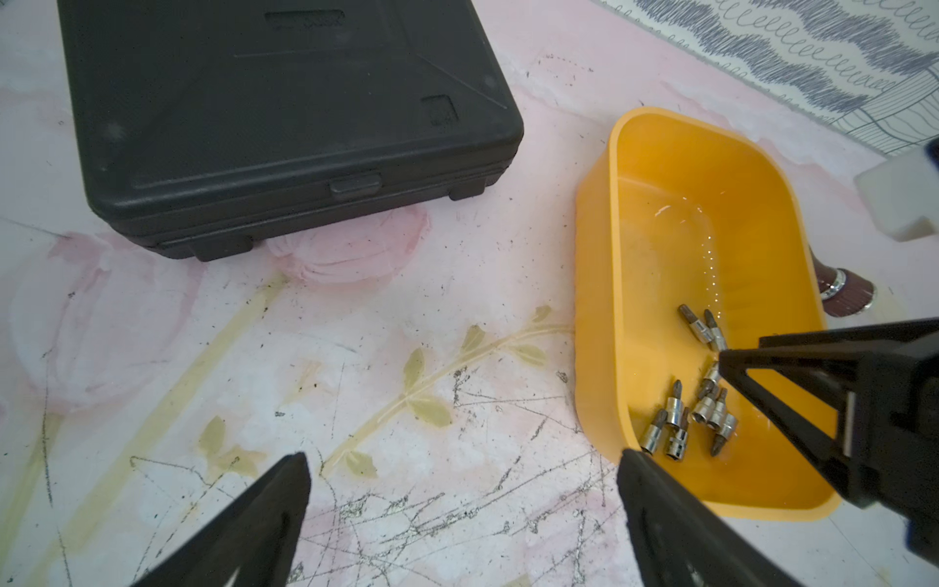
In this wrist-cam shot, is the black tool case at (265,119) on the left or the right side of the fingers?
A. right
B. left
B
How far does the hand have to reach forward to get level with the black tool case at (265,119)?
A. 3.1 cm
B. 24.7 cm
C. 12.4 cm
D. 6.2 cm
C
